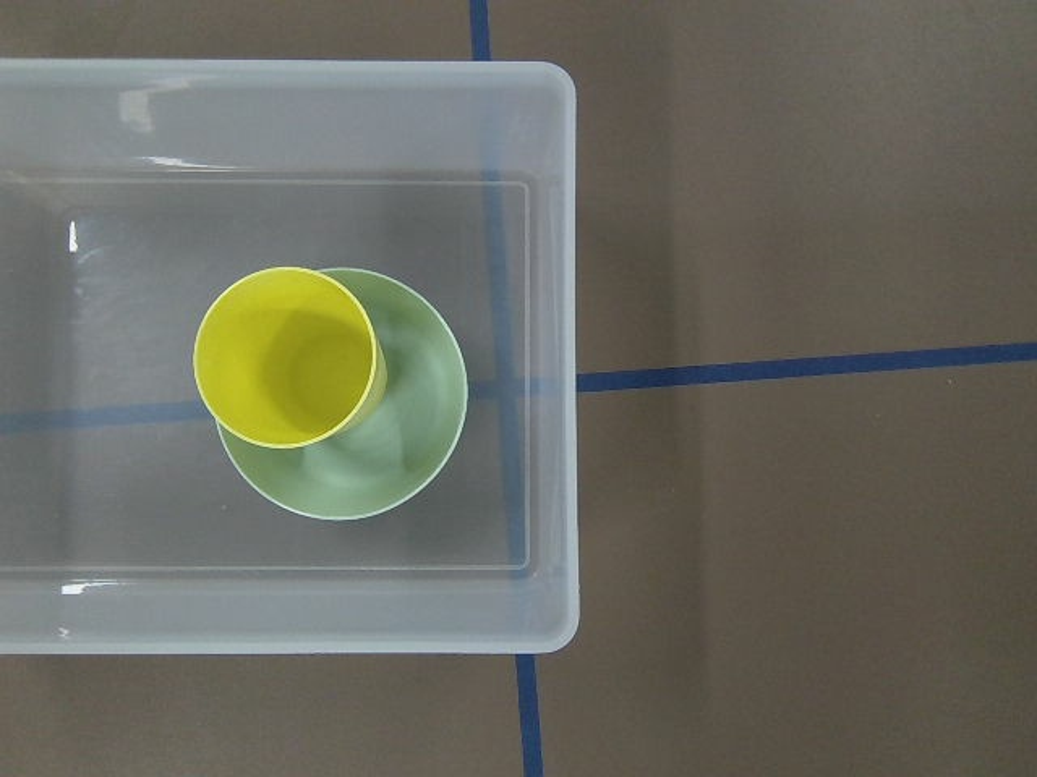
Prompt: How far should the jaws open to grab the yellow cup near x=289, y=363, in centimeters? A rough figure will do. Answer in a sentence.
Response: The span of the yellow cup near x=289, y=363 from edge to edge is 9 cm.

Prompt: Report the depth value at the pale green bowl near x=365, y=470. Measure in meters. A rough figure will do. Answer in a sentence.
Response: The distance from the camera to the pale green bowl near x=365, y=470 is 0.40 m.

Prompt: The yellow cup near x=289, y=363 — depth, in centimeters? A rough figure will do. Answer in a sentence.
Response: In camera coordinates, the yellow cup near x=289, y=363 has a depth of 39 cm.

